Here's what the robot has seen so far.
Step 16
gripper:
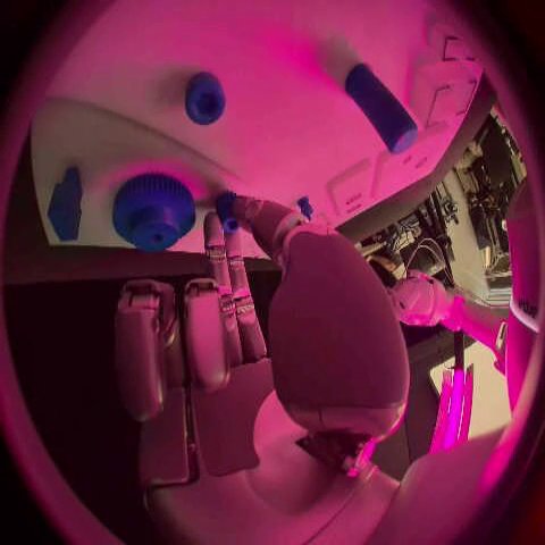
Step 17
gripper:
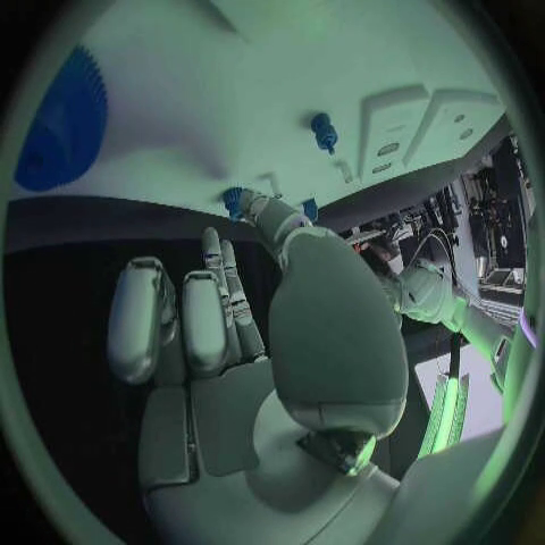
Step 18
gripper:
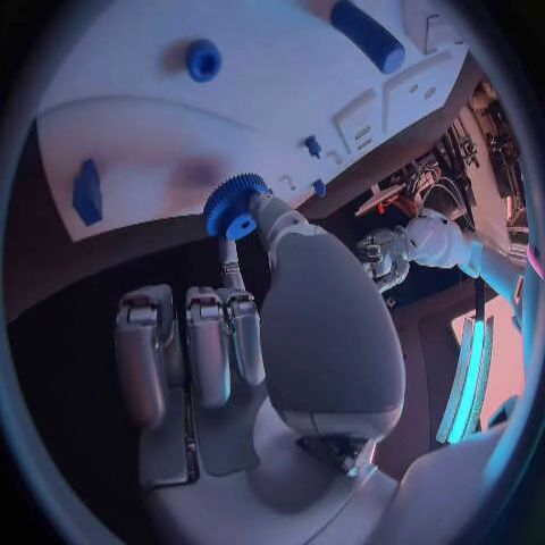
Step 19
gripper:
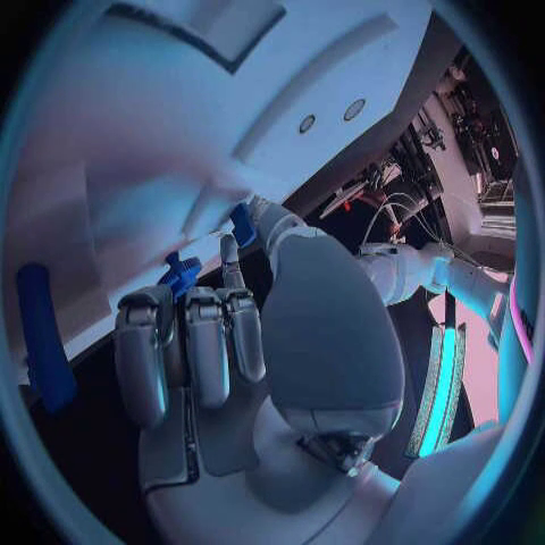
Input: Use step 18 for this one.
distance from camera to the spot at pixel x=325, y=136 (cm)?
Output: roughly 15.0 centimetres
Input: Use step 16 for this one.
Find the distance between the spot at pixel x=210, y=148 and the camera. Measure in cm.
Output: roughly 7.4 centimetres
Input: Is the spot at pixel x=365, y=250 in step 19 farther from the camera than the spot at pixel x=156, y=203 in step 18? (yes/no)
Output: yes
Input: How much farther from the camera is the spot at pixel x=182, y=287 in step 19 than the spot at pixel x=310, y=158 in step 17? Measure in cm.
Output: 4.9 centimetres
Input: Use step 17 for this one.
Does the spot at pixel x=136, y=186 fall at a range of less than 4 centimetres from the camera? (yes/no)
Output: no
